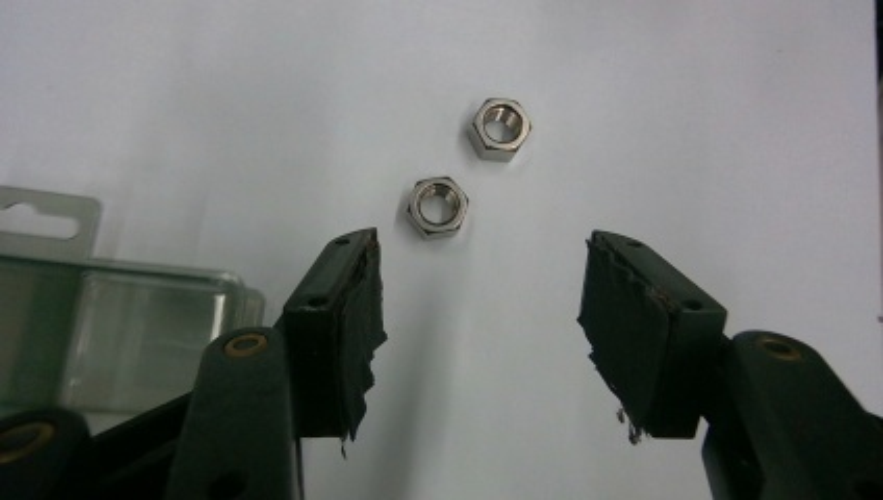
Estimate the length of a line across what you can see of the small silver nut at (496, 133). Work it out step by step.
Actual size ≈ 2.5 cm
Edge pixels: (484, 159), (513, 101)
Size in pixels = √((513 - 484)² + (159 - 101)²) = 65 px
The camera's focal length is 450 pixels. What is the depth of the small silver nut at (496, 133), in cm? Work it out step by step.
Distance from the camera = focal length · actual size / size in pixels = 450 · 2.5 / 65 = 17.3 cm
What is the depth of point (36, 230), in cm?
15.8
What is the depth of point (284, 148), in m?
0.171
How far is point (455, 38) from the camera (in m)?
0.185
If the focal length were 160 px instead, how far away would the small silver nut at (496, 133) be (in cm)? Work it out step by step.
Distance from the camera = focal length · actual size / size in pixels = 160 · 2.5 / 65 = 6.2 cm
